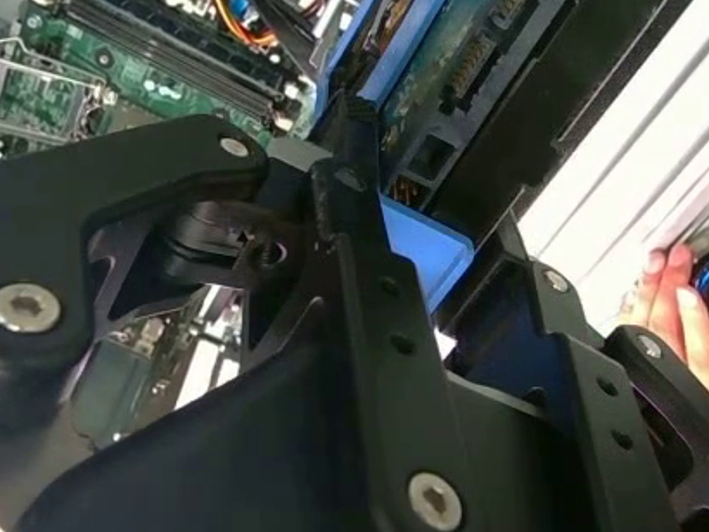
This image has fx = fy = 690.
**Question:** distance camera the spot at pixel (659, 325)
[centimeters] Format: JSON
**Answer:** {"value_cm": 46.8}

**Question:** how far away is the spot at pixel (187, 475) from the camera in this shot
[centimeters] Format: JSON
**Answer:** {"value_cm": 6.6}

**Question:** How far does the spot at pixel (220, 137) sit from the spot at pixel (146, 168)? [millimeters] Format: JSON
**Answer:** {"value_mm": 20}

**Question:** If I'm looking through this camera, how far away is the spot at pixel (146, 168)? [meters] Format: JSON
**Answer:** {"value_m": 0.096}

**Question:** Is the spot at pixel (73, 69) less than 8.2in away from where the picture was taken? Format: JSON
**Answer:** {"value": false}

